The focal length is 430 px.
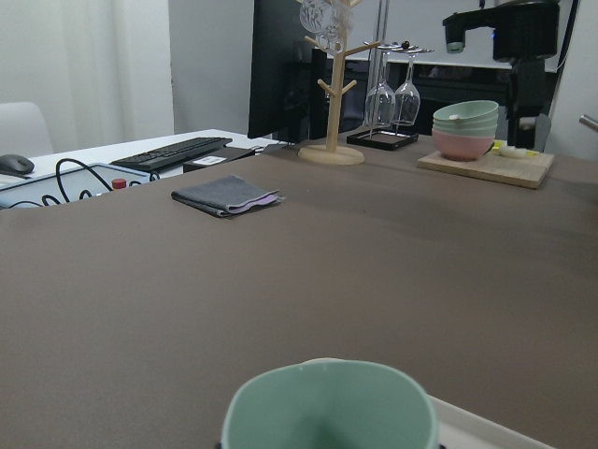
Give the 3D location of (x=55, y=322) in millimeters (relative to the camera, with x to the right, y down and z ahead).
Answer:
(-200, 78, 356)

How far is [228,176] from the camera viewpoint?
2.457ft

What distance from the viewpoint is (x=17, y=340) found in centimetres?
33.2

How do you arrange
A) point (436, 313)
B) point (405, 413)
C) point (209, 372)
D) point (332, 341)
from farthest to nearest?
point (436, 313) > point (332, 341) > point (209, 372) > point (405, 413)

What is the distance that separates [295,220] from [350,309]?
22.7 centimetres

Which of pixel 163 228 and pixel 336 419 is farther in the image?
pixel 163 228

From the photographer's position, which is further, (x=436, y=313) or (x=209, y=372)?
(x=436, y=313)

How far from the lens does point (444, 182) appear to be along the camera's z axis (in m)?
0.835

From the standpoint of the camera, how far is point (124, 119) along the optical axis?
8.239ft

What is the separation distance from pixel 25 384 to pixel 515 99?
2.068 ft

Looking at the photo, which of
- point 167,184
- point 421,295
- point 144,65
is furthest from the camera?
point 144,65

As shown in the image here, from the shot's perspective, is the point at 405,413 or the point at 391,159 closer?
the point at 405,413

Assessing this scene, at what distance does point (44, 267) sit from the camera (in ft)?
1.440

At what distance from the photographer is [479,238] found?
1.890 ft

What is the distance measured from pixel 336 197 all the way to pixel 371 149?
42.7cm

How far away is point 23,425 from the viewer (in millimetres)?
259

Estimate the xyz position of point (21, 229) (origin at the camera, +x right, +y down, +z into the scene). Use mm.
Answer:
(-334, 3, 519)

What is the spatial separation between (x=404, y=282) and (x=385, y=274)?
0.022 meters

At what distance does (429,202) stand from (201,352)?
495 mm

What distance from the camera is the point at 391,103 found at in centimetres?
114.9

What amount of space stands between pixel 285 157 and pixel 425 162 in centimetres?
30.2

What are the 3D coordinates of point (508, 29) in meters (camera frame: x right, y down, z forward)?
(0.283, -0.268, 0.587)

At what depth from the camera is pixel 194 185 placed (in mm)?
688
